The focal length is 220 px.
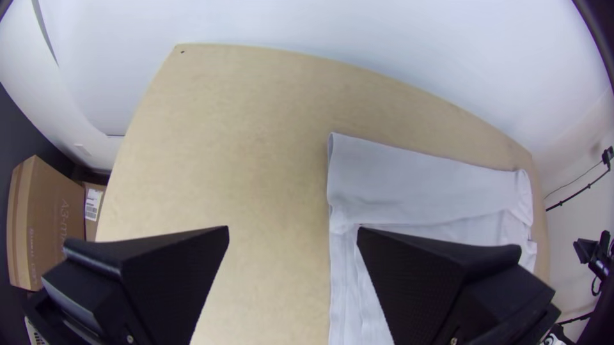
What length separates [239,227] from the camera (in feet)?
0.718

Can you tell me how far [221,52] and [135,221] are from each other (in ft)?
0.956

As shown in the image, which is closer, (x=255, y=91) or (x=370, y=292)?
(x=370, y=292)

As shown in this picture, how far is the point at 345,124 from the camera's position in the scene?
11.79 inches

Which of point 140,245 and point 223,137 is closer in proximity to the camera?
point 140,245

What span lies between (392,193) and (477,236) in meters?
0.205

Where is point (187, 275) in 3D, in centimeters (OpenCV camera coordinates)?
(-3.7, 3.5, 6.6)

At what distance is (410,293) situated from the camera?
0.194 ft

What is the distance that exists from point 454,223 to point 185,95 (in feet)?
1.450

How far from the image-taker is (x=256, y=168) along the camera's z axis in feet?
0.815

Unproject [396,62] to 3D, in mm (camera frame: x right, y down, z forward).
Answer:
(207, -225, 365)

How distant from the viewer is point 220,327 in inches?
6.78

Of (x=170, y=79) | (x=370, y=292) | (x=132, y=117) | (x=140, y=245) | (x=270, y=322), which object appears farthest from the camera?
(x=132, y=117)

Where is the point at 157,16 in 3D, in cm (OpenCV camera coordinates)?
(-23.7, -27.7, 25.3)

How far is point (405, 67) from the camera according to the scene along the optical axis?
14.61 inches

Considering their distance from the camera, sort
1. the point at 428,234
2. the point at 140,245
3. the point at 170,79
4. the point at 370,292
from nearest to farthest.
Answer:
the point at 140,245, the point at 370,292, the point at 428,234, the point at 170,79

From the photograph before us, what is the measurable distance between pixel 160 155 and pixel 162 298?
22.4 cm

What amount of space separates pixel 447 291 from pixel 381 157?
0.265 meters

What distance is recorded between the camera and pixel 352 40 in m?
0.331

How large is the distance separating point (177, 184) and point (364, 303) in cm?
24.7

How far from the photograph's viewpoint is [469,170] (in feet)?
1.057

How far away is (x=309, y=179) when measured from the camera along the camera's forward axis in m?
0.255
